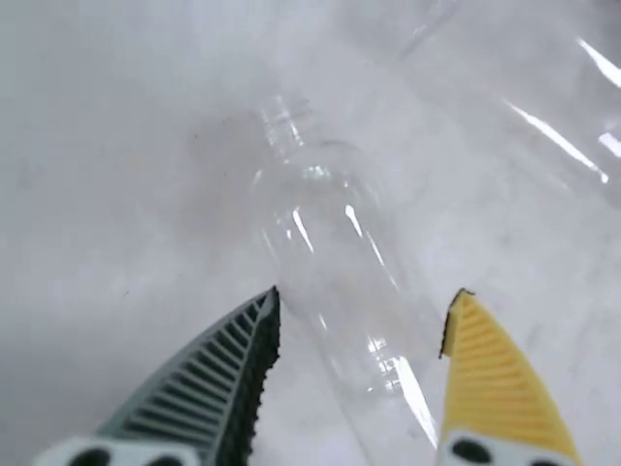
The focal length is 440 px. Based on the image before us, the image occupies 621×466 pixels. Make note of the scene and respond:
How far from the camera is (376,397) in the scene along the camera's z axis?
0.155 metres

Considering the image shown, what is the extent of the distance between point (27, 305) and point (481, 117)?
161 millimetres

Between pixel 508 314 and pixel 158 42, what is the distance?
0.145 m

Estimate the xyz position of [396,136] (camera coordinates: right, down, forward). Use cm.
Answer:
(2.7, -3.2, 14.1)

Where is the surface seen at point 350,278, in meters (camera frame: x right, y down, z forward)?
(0.013, 0.015, 0.148)

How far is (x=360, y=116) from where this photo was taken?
0.140 m

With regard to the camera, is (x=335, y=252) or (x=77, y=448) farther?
(x=335, y=252)

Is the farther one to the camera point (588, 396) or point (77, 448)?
point (588, 396)

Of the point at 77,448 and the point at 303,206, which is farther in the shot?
the point at 303,206

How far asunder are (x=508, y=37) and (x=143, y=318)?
14.9 centimetres

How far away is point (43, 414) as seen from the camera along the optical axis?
0.498ft

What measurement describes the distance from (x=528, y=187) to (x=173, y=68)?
4.74 inches

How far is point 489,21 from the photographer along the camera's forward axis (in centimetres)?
13.6

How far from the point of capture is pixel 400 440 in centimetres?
15.8

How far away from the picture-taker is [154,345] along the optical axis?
15.0 centimetres

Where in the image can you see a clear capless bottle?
(325,252)

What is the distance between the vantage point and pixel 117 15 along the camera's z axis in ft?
0.436

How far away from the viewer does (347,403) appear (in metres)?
0.155
